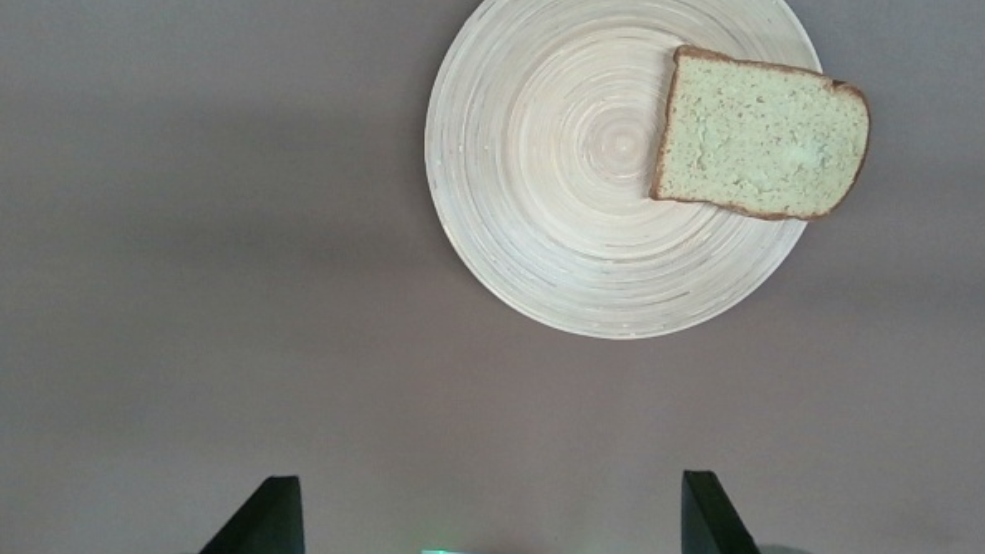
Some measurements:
**Suppose the image were accidentally flipped left-to-right. On which side of centre would the bread located at column 760, row 135 then be, right or left?**
Left

**A gripper heading camera-right to come level with the bread located at column 760, row 135 halts here. Which error is this, stopped short or overshot?**
Stopped short

